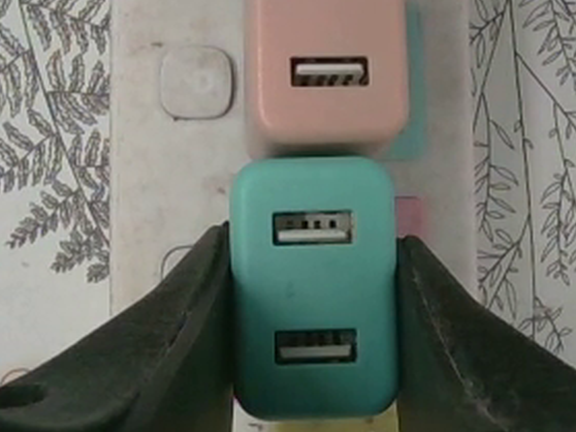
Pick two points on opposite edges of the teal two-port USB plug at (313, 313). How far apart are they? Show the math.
Real size ≈ 3.9 cm
Endpoints: (313, 158), (313, 418)
Size in pixels = 418 - 158 = 260 px
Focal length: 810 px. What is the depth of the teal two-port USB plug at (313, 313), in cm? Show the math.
Depth = focal length · real size / size in pixels = 810 · 3.9 / 260 = 12.2 cm
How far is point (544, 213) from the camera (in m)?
0.208
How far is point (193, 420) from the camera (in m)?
0.081
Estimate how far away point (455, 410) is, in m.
0.071
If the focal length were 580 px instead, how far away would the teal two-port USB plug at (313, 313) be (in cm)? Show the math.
Depth = focal length · real size / size in pixels = 580 · 3.9 / 260 = 8.7 cm
